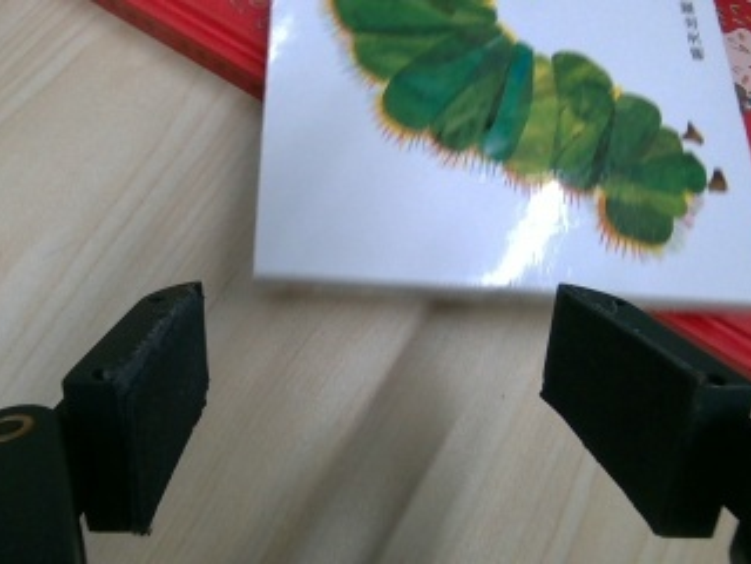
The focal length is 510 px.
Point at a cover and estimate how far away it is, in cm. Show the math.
Pixel: (508, 153)
Edge pixels: (264, 153), (749, 153)
Size in pixels = 749 - 264 = 485 px
Real size: about 12.5 cm
Depth = focal length * real size / size in pixels = 510 * 12.5 / 485 = 13.1 cm
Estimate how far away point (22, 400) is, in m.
0.12
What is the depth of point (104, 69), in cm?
14.4
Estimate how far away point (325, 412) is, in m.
0.13
